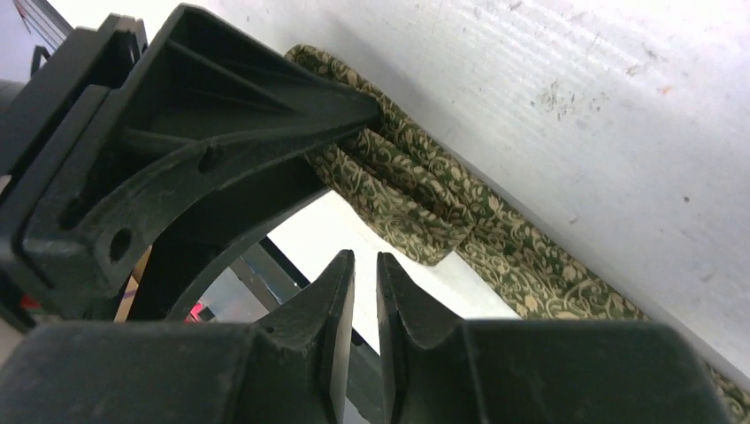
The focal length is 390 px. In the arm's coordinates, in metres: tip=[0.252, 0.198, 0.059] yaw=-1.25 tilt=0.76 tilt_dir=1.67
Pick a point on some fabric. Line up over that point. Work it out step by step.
Fabric: at (428, 207)
Going straight down, the gripper lands at: (433, 202)
Offset right in the picture ≈ 0.006 m
Offset up in the picture ≈ 0.011 m
Picture right, in the arm's axes = (cos(yaw), sin(yaw)) = (cos(-1.25), sin(-1.25)) = (0.315, -0.949)
Picture up, in the arm's axes = (-sin(yaw), cos(yaw)) = (0.949, 0.315)
Move = offset right × picture right + offset up × picture up = 0.006 × (0.315, -0.949) + 0.011 × (0.949, 0.315) = (0.012, -0.002) m
Target = tip + move = (0.252, 0.198) + (0.012, -0.002) = (0.264, 0.196) m
Distance to move = √(0.012² + (-0.002)²) = 0.012 m
Lined up to begin with (within 0.02 m)? 0.012 < 0.02, so yes
